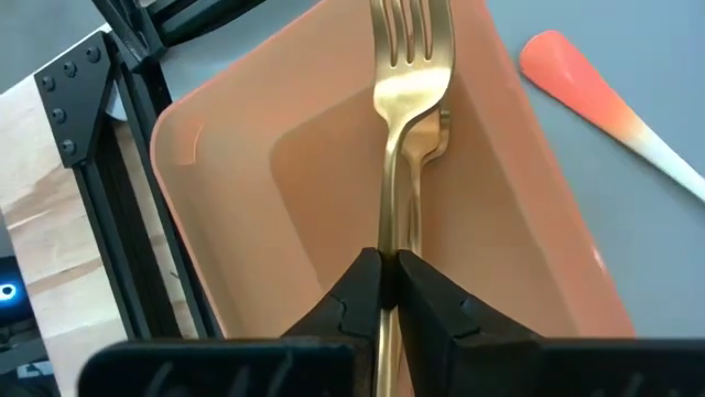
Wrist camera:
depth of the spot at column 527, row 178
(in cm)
roughly 15cm
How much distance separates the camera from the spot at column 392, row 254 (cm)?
roughly 10cm
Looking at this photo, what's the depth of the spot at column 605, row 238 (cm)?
roughly 15cm
